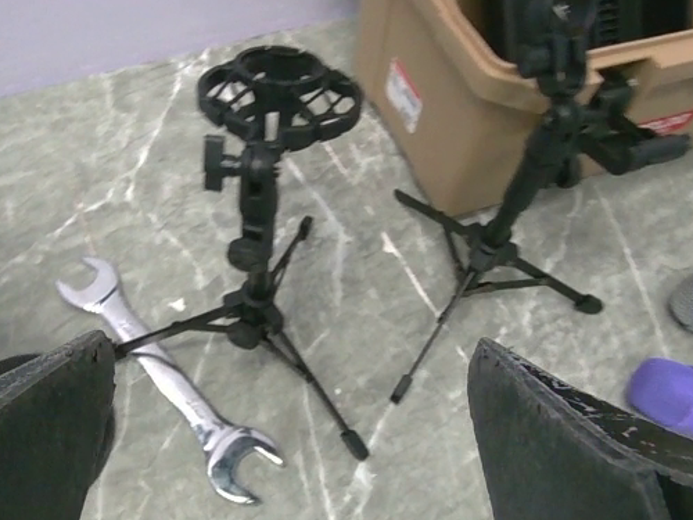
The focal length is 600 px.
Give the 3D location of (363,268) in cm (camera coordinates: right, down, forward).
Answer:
(1.3, 0.7, 48.9)

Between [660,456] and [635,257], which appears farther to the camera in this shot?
[635,257]

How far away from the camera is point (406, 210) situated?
0.528m

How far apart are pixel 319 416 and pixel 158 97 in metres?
0.341

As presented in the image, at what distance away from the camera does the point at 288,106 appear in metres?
0.329

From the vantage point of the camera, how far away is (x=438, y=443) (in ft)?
1.369

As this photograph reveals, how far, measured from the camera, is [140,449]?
1.265 feet

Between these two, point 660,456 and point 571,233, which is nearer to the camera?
point 660,456

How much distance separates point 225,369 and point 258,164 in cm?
19.7

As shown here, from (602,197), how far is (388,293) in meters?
0.238

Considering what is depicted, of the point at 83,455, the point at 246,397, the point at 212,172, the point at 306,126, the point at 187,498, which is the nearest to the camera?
the point at 83,455

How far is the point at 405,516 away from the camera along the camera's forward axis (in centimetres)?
38.8

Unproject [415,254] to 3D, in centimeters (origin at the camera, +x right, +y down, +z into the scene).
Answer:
(5.6, -0.4, 50.3)

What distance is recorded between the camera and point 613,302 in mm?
504

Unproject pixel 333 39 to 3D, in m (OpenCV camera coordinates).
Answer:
(-0.015, -0.233, 0.640)

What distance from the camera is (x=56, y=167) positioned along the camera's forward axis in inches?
19.74

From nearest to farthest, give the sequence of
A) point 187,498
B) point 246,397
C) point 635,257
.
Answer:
point 187,498 < point 246,397 < point 635,257

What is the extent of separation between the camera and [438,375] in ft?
1.462

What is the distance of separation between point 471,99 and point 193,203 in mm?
239

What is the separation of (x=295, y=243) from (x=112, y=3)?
11.02 inches

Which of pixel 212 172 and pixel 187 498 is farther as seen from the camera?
pixel 187 498

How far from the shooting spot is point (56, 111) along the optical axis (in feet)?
1.759
